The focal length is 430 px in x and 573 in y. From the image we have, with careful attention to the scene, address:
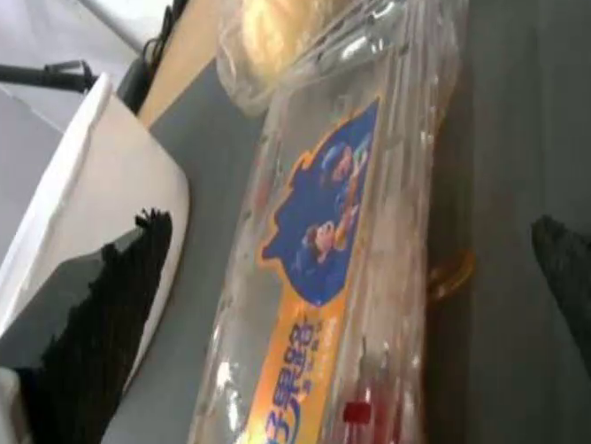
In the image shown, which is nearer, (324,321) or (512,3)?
(324,321)

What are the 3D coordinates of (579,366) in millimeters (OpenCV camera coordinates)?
(75, 29, 110)

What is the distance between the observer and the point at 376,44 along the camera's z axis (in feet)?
0.57

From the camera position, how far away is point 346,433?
0.370 feet

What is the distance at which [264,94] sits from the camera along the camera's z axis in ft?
0.89

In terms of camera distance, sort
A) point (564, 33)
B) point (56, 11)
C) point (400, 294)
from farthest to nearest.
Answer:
point (56, 11) → point (564, 33) → point (400, 294)

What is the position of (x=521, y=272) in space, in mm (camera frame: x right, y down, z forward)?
(71, 12, 131)

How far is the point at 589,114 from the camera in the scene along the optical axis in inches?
5.19

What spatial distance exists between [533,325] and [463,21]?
0.10 meters

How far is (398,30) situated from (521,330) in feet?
0.31

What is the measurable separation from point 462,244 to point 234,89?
17.2cm

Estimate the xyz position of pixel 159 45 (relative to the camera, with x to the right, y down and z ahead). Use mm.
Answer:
(-242, -236, 782)

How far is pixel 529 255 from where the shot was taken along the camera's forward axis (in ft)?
0.43

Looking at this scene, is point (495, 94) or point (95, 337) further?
point (495, 94)

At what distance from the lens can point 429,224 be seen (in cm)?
16.4

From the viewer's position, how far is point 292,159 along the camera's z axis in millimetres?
184

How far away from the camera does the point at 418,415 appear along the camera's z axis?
4.41 inches

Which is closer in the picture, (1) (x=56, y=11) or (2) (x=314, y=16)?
(2) (x=314, y=16)

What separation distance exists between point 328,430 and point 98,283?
64 mm

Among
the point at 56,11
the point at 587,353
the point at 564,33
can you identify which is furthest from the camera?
the point at 56,11

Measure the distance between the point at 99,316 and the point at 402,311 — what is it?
76 millimetres

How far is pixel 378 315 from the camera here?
121 mm

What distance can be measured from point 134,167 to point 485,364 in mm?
288
